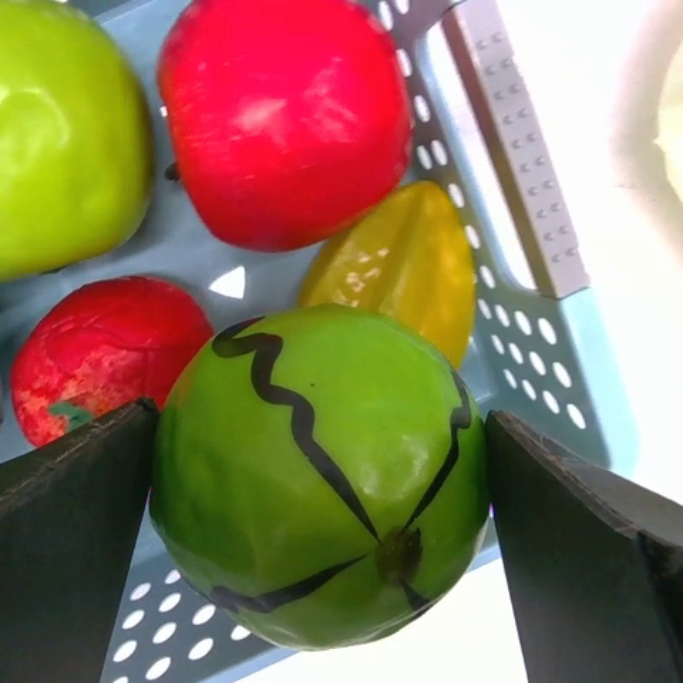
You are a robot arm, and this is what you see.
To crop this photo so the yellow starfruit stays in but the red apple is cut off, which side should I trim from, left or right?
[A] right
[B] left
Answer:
[B] left
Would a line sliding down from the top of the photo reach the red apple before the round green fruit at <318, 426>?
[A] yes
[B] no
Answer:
[A] yes
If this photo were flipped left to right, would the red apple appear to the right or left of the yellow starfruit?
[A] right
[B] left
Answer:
[A] right
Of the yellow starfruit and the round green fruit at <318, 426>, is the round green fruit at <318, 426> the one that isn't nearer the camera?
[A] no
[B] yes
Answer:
[A] no
